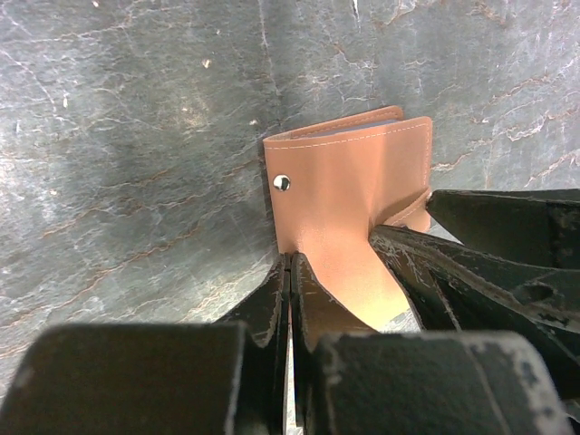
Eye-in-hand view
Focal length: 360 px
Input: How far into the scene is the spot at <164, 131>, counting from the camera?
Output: 11.9 centimeters or so.
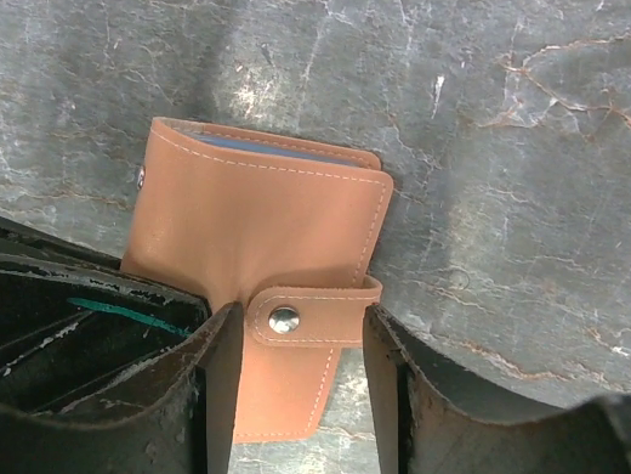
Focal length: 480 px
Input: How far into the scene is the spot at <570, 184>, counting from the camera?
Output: 15.2 centimeters or so.
